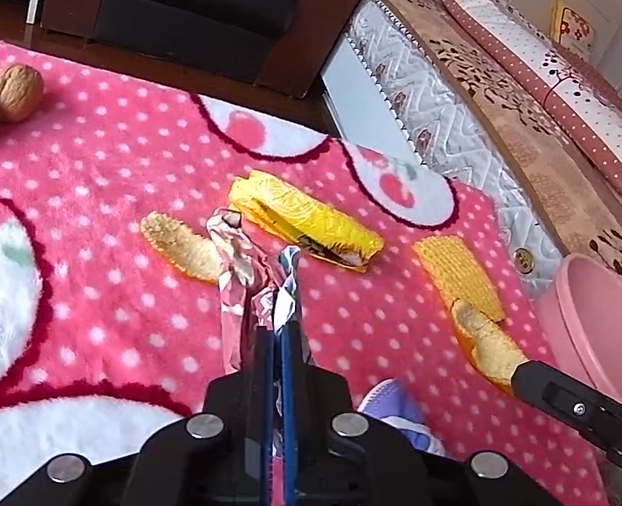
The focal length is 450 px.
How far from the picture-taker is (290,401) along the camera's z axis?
3.58 inches

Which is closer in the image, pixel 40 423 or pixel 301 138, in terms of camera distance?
pixel 40 423

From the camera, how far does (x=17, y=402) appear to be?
14.2cm

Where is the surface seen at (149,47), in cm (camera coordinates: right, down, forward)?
(-47.6, -61.2, 117.7)

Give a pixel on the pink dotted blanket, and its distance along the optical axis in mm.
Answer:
[97, 179], 229 mm

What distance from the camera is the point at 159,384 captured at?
179mm

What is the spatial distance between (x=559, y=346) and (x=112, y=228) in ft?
1.13

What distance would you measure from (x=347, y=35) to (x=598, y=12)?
178.9cm

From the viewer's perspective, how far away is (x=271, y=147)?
0.32m

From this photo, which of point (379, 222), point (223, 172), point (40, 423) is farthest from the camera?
point (379, 222)

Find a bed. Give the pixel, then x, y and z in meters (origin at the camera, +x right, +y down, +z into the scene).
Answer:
(564,149), at (0.504, -0.192, 0.766)

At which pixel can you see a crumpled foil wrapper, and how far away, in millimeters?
(242,277), 141 millimeters

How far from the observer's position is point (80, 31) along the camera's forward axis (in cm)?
109.6

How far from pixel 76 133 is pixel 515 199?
657 millimetres

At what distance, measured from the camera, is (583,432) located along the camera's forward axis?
15.1 centimetres

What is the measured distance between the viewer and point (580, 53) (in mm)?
1906

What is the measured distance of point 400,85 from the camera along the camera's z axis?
1.01 metres

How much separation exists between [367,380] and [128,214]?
0.514ft

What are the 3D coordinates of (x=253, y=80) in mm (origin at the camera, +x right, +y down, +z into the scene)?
(-180, -548, 1348)

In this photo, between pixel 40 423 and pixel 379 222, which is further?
pixel 379 222
